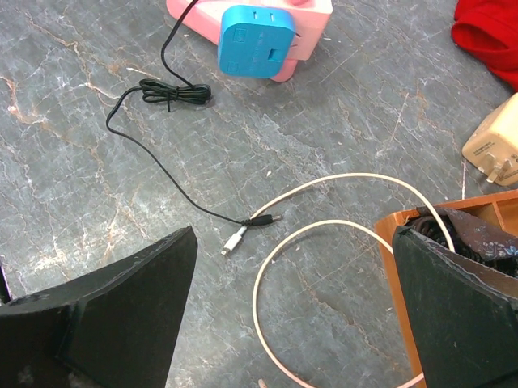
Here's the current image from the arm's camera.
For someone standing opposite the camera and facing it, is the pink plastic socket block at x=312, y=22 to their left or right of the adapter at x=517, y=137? Right
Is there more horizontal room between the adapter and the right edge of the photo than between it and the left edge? No
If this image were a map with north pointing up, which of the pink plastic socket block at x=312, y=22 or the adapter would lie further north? The pink plastic socket block
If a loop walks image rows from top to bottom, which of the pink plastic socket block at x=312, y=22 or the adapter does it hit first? The pink plastic socket block
